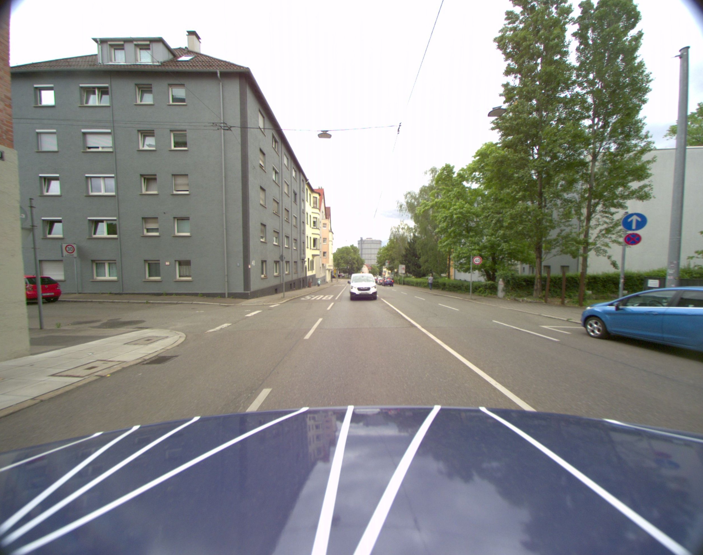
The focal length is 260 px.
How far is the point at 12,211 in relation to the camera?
16.0 feet

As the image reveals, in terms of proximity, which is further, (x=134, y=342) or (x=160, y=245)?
(x=160, y=245)

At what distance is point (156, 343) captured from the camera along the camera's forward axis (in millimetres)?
6795

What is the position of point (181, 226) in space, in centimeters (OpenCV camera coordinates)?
(-1072, -318, 1609)

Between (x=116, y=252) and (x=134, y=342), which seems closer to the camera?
(x=134, y=342)

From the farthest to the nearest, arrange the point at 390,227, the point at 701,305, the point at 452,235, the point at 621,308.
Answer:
1. the point at 390,227
2. the point at 452,235
3. the point at 621,308
4. the point at 701,305

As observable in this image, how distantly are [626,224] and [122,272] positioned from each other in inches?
962

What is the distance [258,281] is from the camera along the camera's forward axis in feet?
57.6

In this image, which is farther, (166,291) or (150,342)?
(166,291)

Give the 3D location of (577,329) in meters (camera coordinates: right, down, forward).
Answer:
(7.93, 1.82, 9.01)

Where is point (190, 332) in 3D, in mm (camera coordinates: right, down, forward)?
(-5233, 1789, 8318)

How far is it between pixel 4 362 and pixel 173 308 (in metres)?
8.87

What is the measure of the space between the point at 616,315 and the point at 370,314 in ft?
25.1

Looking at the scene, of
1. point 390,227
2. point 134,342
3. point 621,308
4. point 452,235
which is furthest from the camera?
point 390,227

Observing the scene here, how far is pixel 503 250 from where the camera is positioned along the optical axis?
22.9 m

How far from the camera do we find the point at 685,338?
4.98 m

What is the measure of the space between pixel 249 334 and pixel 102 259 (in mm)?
15194

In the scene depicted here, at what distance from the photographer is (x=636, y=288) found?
18425 millimetres

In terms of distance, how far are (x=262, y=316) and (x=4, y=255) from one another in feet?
23.7

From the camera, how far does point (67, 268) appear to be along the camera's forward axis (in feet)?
52.6

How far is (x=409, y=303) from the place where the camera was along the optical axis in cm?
1571

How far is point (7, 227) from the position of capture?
4818mm

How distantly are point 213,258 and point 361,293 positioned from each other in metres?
9.56
